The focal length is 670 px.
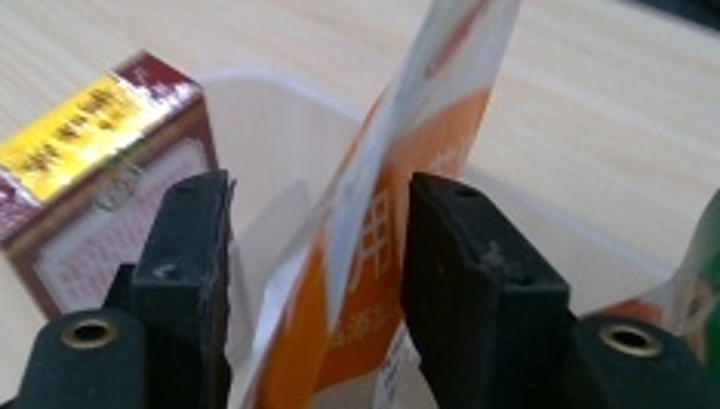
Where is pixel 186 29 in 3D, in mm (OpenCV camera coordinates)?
(-99, -100, 367)

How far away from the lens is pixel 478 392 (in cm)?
7.7

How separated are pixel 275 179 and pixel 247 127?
0.024 metres

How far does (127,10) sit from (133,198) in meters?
0.263

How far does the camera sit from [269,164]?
0.231 m

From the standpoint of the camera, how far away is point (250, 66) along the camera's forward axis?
0.349m

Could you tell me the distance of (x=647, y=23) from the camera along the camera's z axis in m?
0.378

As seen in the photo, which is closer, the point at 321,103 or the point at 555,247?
the point at 555,247

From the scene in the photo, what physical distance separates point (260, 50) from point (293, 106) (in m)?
0.158

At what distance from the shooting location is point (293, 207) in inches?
8.81

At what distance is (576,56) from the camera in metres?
0.359

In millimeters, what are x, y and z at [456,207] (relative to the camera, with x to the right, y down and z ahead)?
(12, 0, 89)

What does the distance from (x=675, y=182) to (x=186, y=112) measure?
23.2cm

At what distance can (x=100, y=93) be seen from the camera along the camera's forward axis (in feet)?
0.501

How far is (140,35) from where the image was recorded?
0.362 m

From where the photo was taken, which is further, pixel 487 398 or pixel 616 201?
pixel 616 201

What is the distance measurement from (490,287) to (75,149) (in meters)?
0.105

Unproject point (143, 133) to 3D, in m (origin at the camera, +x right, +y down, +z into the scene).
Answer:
(-0.049, -0.016, 0.147)

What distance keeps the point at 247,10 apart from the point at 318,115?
0.198m

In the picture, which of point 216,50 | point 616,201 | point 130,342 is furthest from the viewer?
point 216,50

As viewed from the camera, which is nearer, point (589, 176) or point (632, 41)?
point (589, 176)

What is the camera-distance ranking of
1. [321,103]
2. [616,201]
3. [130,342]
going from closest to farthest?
[130,342], [321,103], [616,201]

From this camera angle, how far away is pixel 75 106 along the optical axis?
0.493ft
